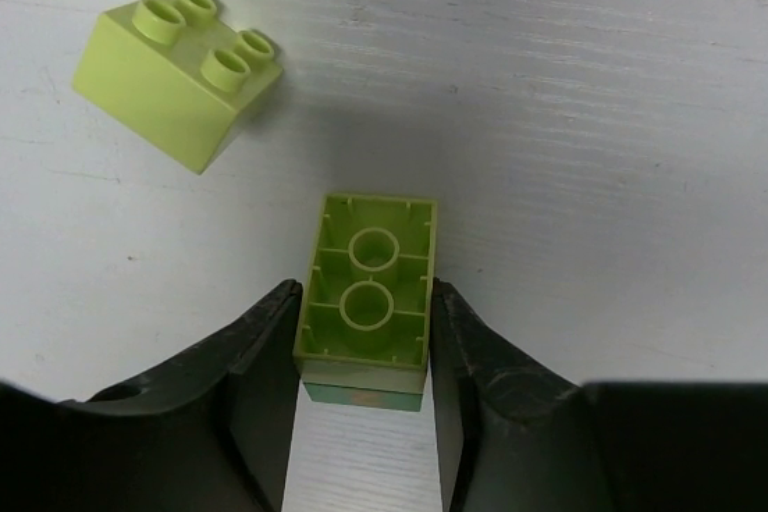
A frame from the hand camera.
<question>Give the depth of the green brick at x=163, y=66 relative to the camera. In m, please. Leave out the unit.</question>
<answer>0.108</answer>
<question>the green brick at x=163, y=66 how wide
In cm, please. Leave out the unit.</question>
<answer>3.2</answer>
